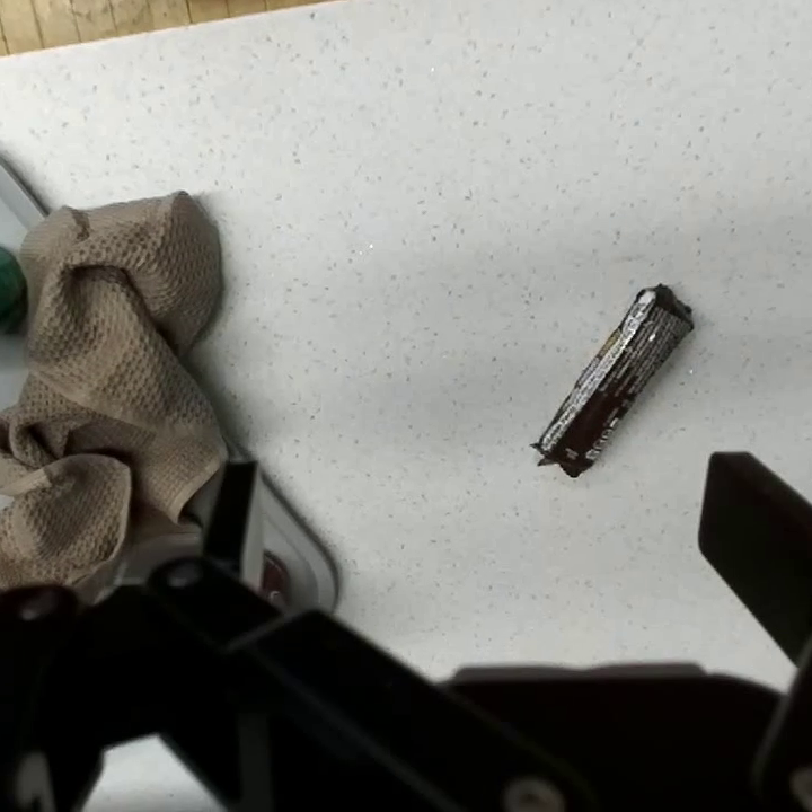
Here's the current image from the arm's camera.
Which half of the picture would contain the part of the tan-brown cloth near [111, 349], right or left, after a flip that keeps the top and bottom edges where they are?
Answer: right
To push the tan-brown cloth near [111, 349] out of the shot without it ever being centred, should the camera turn left or right?
Answer: right
Moving sideways at a steady speed, the wrapped bar would exit the picture slowest by heading which way, right or left?
Answer: left
Would the horizontal pixel coordinate of the centre be smaller than that of the wrapped bar?
Answer: yes
